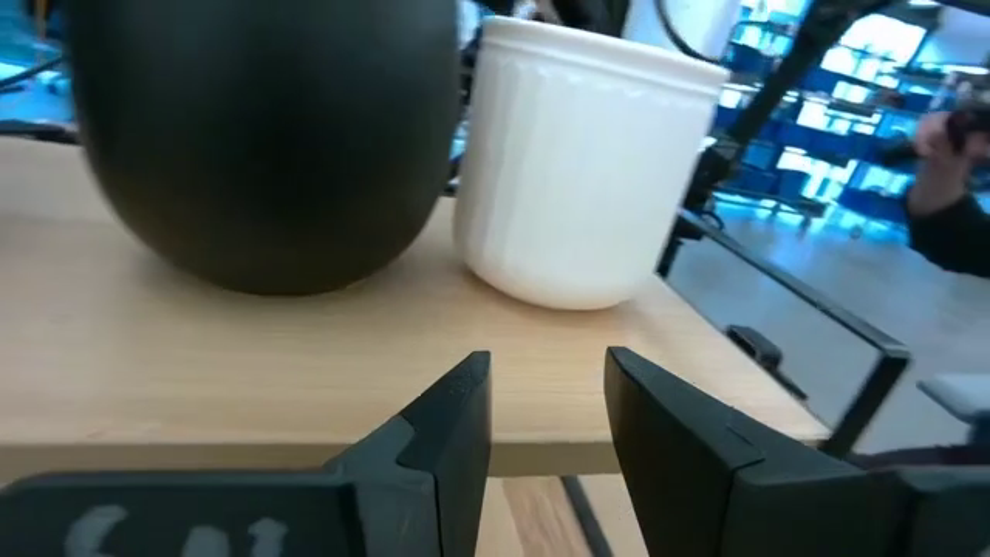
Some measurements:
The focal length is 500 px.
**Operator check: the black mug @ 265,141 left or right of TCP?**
Left.

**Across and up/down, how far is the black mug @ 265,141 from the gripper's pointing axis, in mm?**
Left 67 mm, up 47 mm.

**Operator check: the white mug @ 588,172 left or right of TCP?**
Right.

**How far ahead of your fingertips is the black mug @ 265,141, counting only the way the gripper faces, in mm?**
29 mm.

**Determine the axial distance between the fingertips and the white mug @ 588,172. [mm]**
68 mm.

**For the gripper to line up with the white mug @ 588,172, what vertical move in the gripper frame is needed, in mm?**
Up 34 mm.

